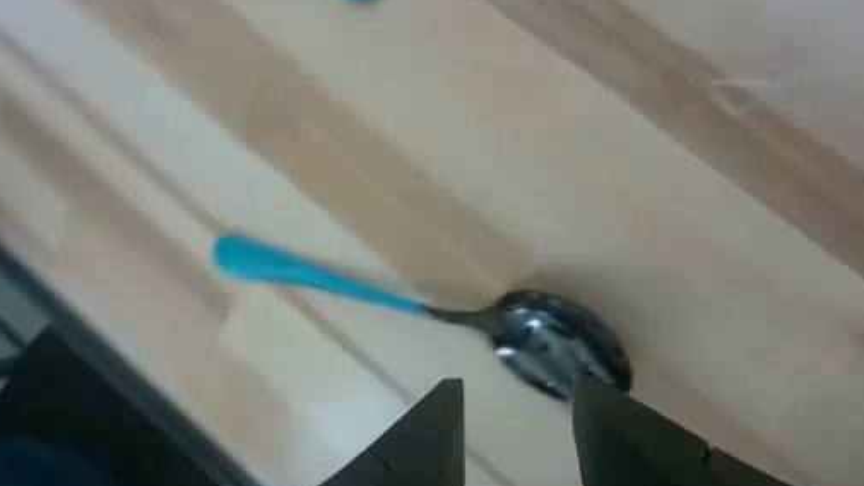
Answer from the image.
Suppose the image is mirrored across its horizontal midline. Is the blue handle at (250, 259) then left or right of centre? left
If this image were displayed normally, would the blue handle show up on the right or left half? left
